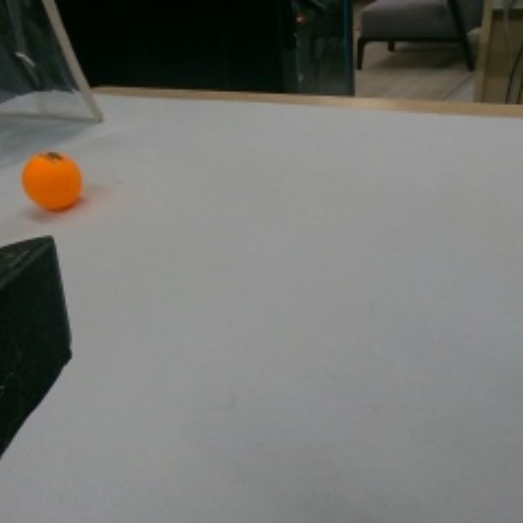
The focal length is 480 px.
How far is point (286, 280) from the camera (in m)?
0.235
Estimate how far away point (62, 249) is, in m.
0.292
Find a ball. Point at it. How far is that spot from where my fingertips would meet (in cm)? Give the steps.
Where the fingertips would meet: at (302, 288), depth ~ 11.2 cm
Ball: at (51, 181), depth ~ 32.3 cm
Ahead = object depth - fingertip depth = 32.3 - 11.2 = 21.1 cm
Right of the fingertips ~ -15.5 cm
Down from the fingertips ~ -6.1 cm
Total distance = sqrt(ahead**2 + right**2 + down**2) = sqrt(21.1**2 + (-15.5)**2 + (-6.1)**2) = 26.9 cm
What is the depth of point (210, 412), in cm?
17.4
